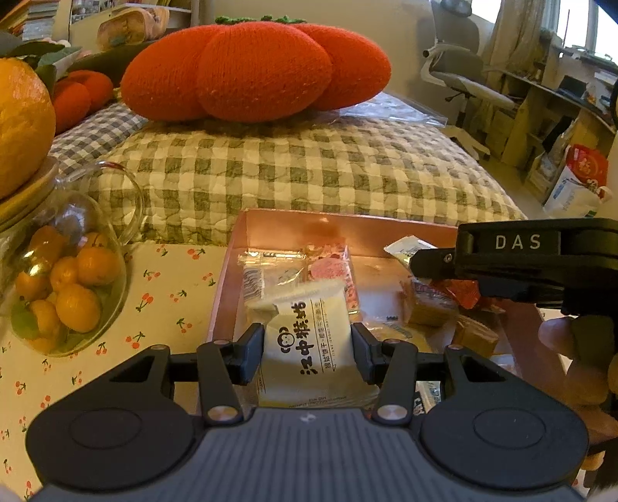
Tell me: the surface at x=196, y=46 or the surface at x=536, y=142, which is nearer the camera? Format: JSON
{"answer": "surface at x=196, y=46"}
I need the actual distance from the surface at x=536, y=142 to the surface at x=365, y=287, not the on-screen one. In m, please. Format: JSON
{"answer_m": 1.903}
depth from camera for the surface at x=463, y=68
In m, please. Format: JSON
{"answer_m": 1.151}
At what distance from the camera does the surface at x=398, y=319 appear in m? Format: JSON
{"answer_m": 0.196}
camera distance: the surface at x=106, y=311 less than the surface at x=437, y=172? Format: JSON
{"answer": true}
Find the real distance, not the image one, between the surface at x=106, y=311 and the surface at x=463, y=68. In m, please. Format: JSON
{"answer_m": 1.808}
